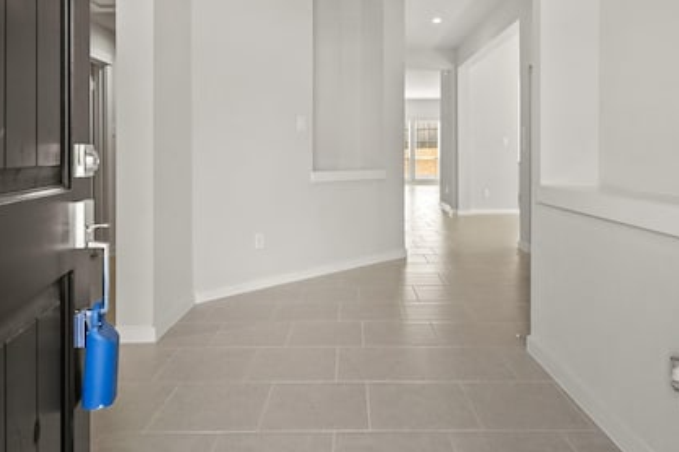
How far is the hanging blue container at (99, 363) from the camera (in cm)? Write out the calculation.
Edges: (97, 304), (90, 411)
True size ≈ 20.4 cm
Apparent size = √((97 - 90)² + (411 - 304)²) = 107 px
Focal length ≈ 520 px
Depth = focal length × true size / apparent size = 520 × 20.4 / 107 = 99.1 cm
